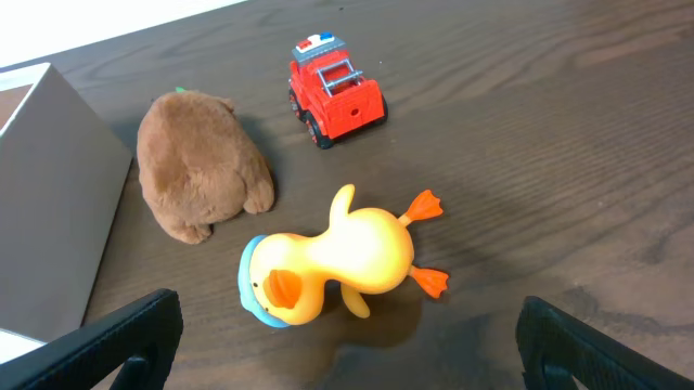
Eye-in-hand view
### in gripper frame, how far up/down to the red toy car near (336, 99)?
2.7 cm up

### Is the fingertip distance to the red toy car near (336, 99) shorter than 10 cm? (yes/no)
no

